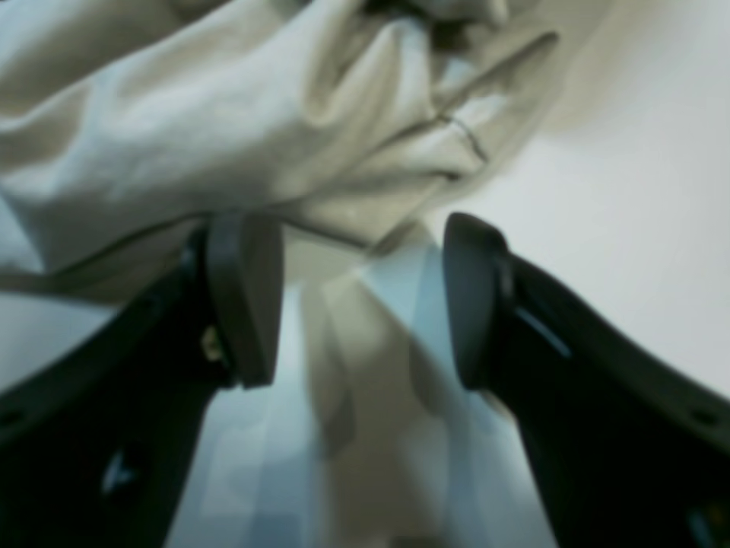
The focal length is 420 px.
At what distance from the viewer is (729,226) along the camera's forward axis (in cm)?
10.1

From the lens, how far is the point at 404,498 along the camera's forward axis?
10.2 centimetres

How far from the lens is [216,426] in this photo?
11.6cm

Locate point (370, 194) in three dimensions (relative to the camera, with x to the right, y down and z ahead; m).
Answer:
(0.002, -0.024, 0.125)

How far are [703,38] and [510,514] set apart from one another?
0.442ft

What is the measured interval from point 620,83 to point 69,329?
0.585 feet

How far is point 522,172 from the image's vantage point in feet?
0.379

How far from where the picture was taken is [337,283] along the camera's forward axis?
0.119 m

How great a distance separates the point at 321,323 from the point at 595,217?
0.078m

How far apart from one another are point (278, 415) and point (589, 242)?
0.308 feet

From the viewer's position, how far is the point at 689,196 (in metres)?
0.105

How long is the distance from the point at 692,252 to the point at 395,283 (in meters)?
0.073

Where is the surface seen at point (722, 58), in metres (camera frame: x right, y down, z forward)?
(0.096, -0.058, 0.111)

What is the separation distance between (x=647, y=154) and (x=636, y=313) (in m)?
0.043

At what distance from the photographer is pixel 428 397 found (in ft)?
0.351

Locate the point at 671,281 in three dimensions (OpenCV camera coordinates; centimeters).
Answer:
(7.4, 0.2, 10.1)

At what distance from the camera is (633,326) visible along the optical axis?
0.101 metres

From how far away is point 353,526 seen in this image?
0.338 feet
